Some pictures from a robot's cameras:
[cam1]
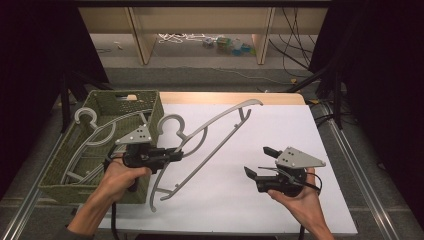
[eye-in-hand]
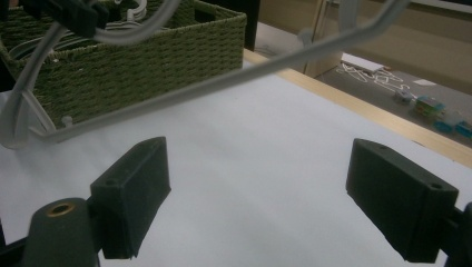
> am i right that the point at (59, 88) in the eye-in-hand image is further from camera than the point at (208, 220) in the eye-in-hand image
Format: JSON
{"value": true}
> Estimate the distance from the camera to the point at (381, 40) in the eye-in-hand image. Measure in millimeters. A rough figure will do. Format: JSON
{"value_mm": 1445}
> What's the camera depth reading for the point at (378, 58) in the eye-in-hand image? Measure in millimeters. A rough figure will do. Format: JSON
{"value_mm": 1505}
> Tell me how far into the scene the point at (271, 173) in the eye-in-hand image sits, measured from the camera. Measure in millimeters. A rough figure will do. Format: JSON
{"value_mm": 318}
